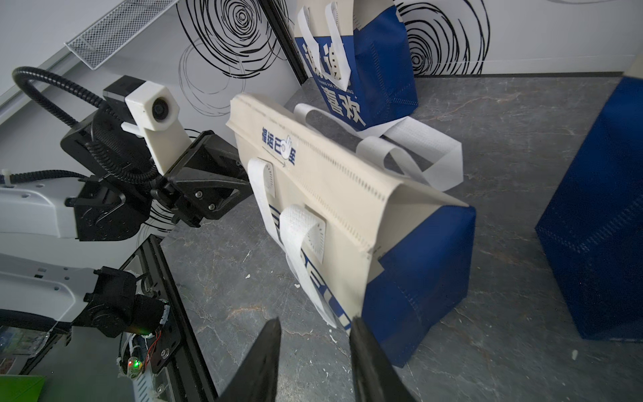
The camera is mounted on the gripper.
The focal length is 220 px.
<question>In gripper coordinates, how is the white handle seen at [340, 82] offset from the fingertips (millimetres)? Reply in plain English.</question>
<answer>43 mm right, 83 mm up and 405 mm forward to get there.</answer>
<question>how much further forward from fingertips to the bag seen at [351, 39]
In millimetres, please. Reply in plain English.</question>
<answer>Around 347 mm to go.</answer>
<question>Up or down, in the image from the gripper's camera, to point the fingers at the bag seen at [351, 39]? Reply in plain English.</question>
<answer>Up, in the camera frame.</answer>
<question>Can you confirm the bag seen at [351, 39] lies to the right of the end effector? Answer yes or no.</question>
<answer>Yes</answer>
